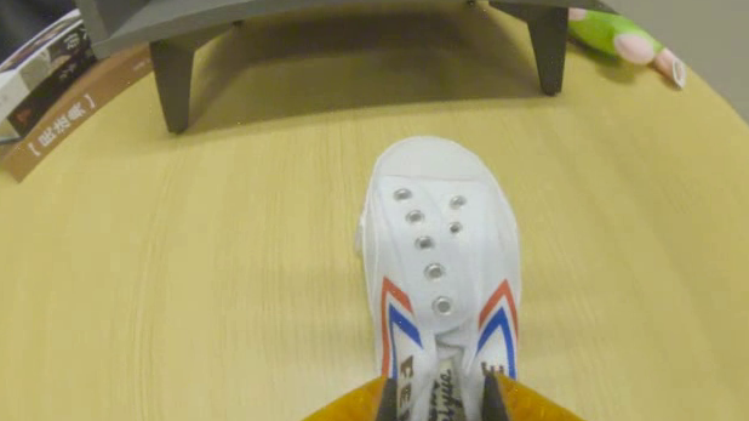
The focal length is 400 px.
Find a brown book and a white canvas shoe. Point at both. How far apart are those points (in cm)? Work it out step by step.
Brown book: at (121, 69), depth ≈ 28.2 cm
White canvas shoe: at (417, 312), depth ≈ 15.2 cm
Offset in the image plane ≈ 39.5 cm
Depth offset = 28.2 - 15.2 = 13.0 cm
Total distance = √(offset in the image plane² + depth offset²) = √(39.5² + 13.0²) = 41.6 cm
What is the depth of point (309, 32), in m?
0.36
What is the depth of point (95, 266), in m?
0.19
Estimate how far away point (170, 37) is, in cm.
17.0
